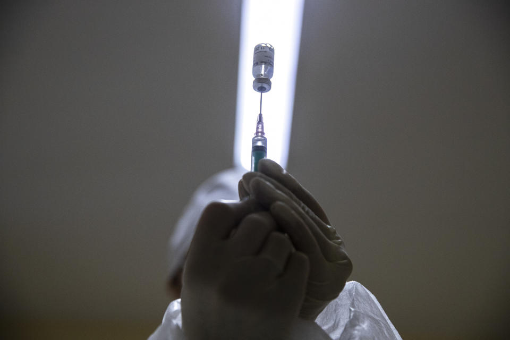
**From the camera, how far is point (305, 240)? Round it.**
Approx. 10 inches.

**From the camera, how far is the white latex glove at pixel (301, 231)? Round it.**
Approx. 10 inches.

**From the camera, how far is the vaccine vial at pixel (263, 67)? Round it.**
Approx. 13 inches.

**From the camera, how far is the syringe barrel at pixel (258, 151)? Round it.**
Approx. 12 inches.

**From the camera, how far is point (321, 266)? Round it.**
Approx. 11 inches.

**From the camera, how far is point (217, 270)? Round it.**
Approx. 10 inches.

